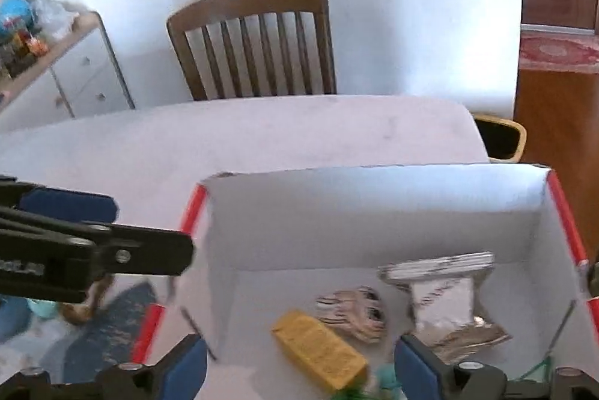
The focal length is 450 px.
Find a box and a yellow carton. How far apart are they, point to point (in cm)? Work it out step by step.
Box: at (366, 219), depth ≈ 36.4 cm
Yellow carton: at (321, 355), depth ≈ 31.7 cm
Offset in the image plane ≈ 10.7 cm
Depth offset = 36.4 - 31.7 = 4.7 cm
Total distance = √(offset in the image plane² + depth offset²) = √(10.7² + 4.7²) = 11.7 cm
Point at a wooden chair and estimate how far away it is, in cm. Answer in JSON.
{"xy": [252, 38], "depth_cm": 118.2}
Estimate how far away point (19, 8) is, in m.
1.113
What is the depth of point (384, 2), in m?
1.134
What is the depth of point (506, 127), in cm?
125.6
